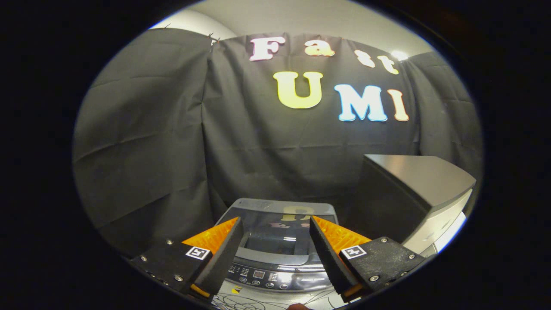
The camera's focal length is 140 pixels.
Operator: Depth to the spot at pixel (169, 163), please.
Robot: 0.579 metres
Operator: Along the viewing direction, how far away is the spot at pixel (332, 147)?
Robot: 0.859 metres
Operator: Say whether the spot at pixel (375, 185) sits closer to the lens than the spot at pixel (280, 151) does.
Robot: Yes
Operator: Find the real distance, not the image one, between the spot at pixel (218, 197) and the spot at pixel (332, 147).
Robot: 0.862 metres
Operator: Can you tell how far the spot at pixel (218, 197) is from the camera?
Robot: 0.882 metres
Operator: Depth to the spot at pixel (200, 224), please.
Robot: 0.707 metres
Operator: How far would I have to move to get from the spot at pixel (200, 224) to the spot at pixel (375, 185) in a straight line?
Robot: 0.932 metres
